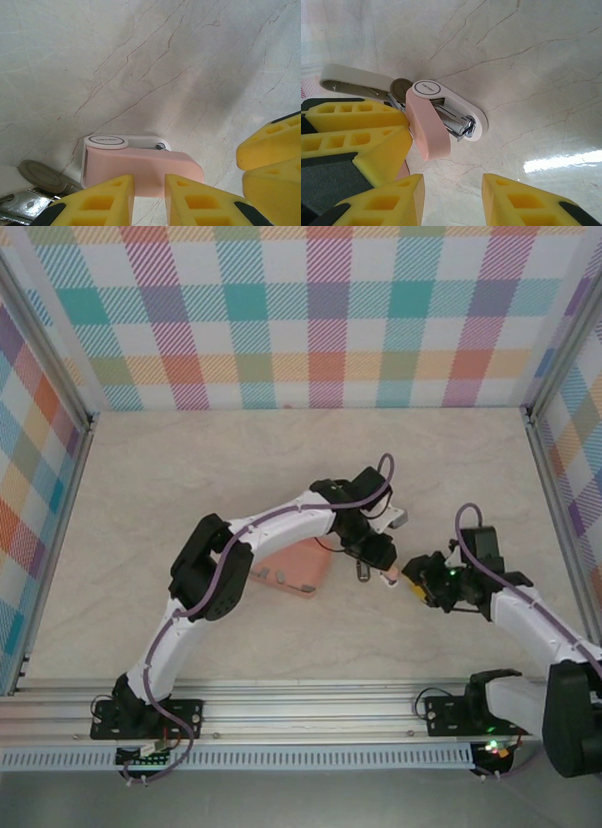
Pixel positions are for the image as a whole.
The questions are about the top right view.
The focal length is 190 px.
- Shift needed to aim at the grey disc seen at (x=400, y=86), excluding any forward motion (cm)? Answer in JSON. Count right and down as positive.
- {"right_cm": -4.7, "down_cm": -1.9}
- distance from fingertips to the bright metal channel seen at (x=458, y=123) (cm)? Answer in JSON.
- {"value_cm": 4.9}
- Does the end effector need a leftward or rightward shift to align with the cream lever seen at (x=348, y=78)? Answer in JSON.
- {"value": "left"}
- Should the end effector go left or right so it's aligned with the stapler seen at (x=427, y=129)? Answer in JSON.
- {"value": "left"}
